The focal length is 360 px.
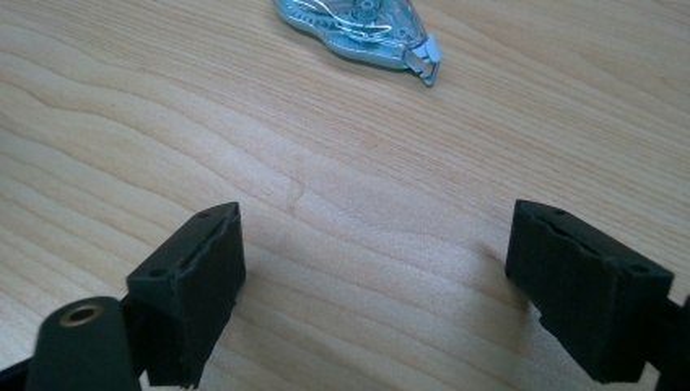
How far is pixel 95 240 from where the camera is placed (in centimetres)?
10.8

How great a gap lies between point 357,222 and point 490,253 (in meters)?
0.041

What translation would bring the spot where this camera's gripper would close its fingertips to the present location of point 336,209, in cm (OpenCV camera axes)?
(-1.1, -0.2, 0.1)

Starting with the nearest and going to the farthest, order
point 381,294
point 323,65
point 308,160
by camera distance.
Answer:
1. point 381,294
2. point 308,160
3. point 323,65

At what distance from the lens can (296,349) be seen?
3.67 inches

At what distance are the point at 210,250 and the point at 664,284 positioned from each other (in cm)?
7.9

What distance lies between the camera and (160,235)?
0.358 ft

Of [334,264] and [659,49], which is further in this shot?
[659,49]

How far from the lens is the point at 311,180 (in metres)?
0.119

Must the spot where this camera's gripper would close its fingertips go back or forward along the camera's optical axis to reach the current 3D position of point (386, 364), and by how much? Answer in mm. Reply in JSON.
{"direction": "back", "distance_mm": 21}

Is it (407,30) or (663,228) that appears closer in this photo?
(663,228)

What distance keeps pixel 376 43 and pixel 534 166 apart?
0.248 feet

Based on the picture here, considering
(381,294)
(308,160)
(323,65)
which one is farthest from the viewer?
(323,65)

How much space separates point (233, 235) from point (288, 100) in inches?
2.82

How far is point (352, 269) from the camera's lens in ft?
0.340

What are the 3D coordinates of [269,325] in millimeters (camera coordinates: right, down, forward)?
(-20, 35, 96)

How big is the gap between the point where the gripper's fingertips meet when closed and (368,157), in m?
0.022

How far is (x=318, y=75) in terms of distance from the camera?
0.143m

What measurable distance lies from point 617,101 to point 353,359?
13.6cm

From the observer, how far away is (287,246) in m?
0.107

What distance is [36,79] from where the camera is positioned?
0.143m

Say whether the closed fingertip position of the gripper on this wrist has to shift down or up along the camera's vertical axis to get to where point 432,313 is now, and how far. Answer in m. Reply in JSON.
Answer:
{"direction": "down", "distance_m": 0.026}

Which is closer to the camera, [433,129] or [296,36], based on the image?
[433,129]

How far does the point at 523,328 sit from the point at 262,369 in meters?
0.070

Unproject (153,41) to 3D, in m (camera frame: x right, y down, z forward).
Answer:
(-0.084, -0.067, 0.154)

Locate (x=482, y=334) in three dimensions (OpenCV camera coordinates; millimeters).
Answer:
(37, 38, 95)

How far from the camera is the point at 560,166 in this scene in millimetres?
121
